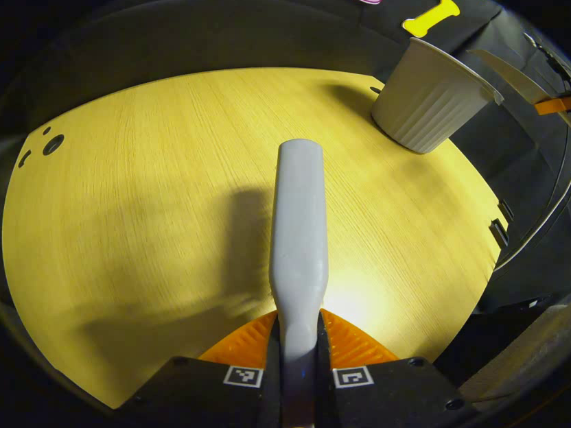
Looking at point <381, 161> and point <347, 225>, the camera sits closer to point <347, 225>.
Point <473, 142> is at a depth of 51.3 cm.
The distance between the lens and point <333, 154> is 30.5 cm.
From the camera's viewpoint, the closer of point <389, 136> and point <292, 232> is point <292, 232>.
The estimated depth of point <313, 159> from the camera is 14.8 cm.
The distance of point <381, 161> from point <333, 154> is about 9.2 cm.
